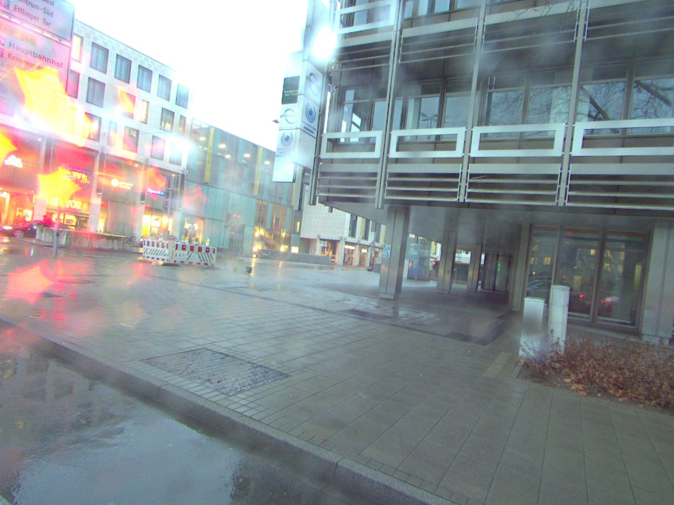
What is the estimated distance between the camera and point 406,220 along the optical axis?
46.5ft

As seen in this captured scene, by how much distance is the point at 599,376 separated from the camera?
219 inches

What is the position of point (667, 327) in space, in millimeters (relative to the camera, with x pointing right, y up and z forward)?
(8397, -1825, 10447)

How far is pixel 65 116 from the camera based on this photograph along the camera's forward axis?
35.0 ft

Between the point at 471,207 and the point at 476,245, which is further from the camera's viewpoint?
the point at 476,245

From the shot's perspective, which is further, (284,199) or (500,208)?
(284,199)

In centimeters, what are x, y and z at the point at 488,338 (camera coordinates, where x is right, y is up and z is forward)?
(324, -177, 881)

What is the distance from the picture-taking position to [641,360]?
216 inches

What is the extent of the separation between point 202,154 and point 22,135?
22447 millimetres

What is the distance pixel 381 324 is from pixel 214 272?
13462 millimetres

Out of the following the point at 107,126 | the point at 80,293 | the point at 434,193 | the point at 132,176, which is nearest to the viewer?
the point at 80,293

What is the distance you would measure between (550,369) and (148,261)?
18.5m

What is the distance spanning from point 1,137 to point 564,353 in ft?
167

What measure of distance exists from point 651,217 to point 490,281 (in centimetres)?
2390

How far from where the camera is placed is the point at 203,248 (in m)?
20.2

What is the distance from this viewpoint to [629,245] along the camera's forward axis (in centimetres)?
1645

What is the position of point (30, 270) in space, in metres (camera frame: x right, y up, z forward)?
(-8.55, -0.50, 11.65)

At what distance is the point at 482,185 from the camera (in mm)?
12454

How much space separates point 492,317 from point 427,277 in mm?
33358

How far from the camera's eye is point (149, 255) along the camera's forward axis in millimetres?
19972

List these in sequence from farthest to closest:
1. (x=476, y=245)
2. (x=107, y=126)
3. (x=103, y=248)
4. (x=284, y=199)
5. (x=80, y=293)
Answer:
(x=284, y=199) → (x=476, y=245) → (x=103, y=248) → (x=107, y=126) → (x=80, y=293)

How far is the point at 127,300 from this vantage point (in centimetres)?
861

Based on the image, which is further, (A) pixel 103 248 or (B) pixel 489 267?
(B) pixel 489 267
